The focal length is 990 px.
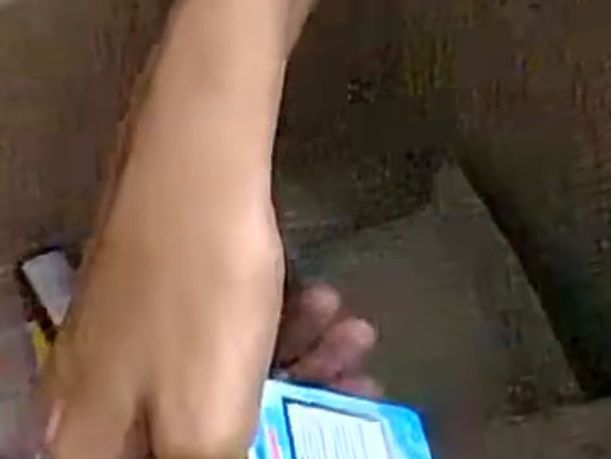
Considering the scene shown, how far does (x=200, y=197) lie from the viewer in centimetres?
22.4

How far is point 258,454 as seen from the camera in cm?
22.6

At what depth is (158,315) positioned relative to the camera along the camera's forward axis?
219mm

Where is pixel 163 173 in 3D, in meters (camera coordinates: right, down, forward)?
(-0.032, -0.013, 0.225)

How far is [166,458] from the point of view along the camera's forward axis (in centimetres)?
21.7

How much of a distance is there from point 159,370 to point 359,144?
8.06 inches

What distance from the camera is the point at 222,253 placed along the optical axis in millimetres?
223

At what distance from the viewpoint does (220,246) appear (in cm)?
22.3

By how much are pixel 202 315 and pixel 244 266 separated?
1.5cm

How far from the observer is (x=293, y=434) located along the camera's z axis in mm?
237

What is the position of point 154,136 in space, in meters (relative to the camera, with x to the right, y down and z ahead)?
(-0.034, -0.021, 0.227)

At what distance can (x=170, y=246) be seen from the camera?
0.725ft

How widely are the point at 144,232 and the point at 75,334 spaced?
3.3 centimetres

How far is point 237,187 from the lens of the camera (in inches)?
8.92

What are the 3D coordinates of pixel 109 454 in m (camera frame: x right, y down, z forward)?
(-0.045, 0.052, 0.224)
